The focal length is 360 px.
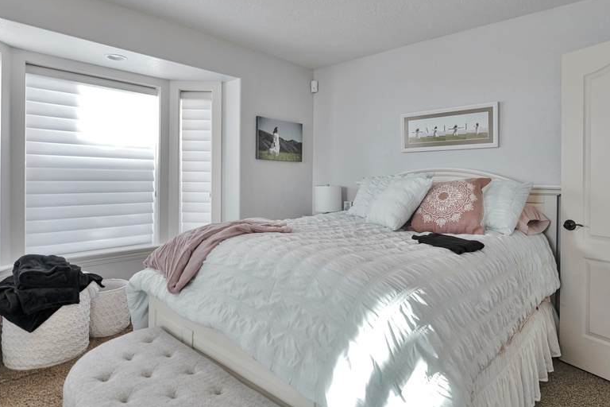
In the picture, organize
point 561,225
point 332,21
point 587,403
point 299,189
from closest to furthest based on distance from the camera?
point 587,403 → point 561,225 → point 332,21 → point 299,189

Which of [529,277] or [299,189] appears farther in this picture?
[299,189]

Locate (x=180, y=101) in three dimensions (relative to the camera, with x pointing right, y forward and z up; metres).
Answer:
(-1.25, 3.56, 1.03)

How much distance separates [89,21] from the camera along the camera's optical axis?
251cm

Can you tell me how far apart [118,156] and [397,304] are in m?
2.95

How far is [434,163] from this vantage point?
3326 millimetres

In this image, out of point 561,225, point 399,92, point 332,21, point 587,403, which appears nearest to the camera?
point 587,403

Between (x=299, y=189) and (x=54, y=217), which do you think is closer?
(x=54, y=217)

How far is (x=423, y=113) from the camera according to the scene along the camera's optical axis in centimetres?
335

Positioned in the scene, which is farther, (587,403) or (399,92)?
(399,92)

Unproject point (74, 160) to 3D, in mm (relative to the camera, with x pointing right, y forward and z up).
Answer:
(-1939, 3006, 362)

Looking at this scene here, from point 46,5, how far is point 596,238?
151 inches

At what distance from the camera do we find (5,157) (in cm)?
262

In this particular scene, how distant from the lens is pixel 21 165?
107 inches

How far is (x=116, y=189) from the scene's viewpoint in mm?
3248

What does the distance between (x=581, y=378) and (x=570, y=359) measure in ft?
0.48

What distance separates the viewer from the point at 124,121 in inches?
129

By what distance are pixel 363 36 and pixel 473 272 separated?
2.49 metres

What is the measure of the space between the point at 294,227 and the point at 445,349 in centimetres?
146

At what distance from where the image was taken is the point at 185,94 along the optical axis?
3.58 meters

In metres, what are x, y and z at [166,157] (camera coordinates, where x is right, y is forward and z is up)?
(-1.36, 3.50, 0.45)

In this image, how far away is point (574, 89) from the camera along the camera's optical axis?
2273mm

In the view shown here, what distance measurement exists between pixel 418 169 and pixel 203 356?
2.51 m
